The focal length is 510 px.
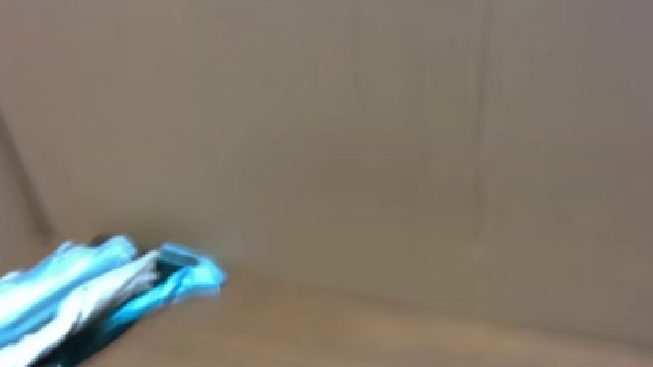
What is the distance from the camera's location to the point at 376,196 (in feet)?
2.17

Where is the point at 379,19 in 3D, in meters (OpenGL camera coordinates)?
(0.058, 0.178, -0.567)

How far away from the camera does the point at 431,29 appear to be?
54.9cm

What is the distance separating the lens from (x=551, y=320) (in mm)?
631

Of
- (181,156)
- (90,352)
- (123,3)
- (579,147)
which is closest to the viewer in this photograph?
(579,147)

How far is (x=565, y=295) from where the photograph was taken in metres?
0.61

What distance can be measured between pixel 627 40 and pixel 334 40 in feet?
0.97

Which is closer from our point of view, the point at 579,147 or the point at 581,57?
the point at 581,57

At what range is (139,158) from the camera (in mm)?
819

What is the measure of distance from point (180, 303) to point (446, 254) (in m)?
0.40

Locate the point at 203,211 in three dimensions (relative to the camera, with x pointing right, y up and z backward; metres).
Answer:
(-0.195, -0.046, -0.807)

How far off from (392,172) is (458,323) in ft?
0.72

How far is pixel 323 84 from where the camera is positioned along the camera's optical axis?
24.75 inches

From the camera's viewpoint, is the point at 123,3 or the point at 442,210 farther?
the point at 123,3

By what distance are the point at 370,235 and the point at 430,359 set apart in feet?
0.58

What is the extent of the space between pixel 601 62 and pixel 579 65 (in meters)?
0.02

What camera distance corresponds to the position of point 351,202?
26.87 inches

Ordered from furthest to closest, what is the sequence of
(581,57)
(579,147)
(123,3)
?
(123,3) > (579,147) > (581,57)

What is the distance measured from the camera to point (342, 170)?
67.0cm

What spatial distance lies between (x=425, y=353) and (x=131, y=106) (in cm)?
55.3

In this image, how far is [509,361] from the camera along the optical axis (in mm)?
593

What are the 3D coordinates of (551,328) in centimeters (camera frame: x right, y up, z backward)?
(28.1, -18.2, -63.5)

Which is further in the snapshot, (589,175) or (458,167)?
(458,167)
